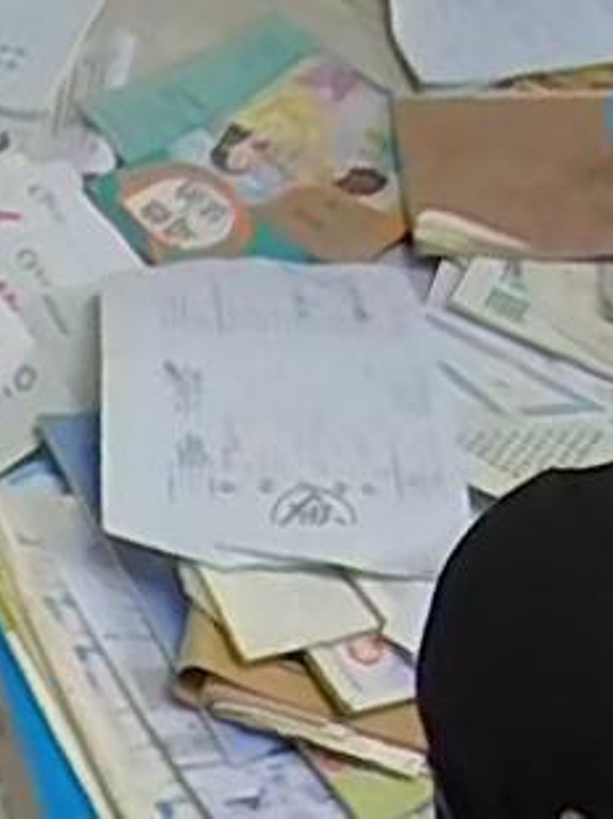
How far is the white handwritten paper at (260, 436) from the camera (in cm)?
92.7
